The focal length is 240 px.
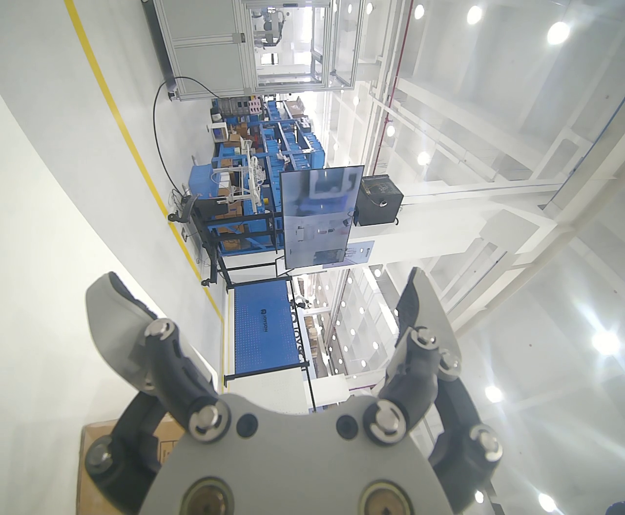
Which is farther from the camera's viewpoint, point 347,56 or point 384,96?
point 384,96

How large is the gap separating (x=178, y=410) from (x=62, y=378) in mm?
325

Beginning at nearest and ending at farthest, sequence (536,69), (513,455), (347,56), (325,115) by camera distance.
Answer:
(347,56) → (536,69) → (513,455) → (325,115)

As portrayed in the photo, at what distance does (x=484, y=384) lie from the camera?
15.981 feet

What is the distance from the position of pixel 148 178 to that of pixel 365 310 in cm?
593.1

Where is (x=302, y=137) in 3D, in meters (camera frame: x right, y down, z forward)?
(0.077, -2.329, 4.325)

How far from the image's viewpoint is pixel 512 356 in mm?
4532

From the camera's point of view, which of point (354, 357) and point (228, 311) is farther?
point (354, 357)

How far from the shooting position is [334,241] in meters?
2.88

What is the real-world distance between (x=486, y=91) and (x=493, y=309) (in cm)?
431.4

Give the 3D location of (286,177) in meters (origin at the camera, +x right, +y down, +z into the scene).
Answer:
(-0.113, -0.768, 2.116)

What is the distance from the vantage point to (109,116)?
1.33 metres

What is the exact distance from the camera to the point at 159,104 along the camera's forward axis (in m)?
2.10

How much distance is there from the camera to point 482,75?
12.576ft

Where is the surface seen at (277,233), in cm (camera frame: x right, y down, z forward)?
(-26.2, -33.7, 282.2)

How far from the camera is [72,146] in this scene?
1027 mm

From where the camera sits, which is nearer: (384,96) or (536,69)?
(536,69)

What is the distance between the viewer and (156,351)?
0.07 m

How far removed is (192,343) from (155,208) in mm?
1277

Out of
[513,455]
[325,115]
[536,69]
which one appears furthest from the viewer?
[325,115]

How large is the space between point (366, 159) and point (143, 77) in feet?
16.25

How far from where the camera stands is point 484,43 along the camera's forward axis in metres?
3.60

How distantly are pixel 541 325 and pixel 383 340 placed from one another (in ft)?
10.68
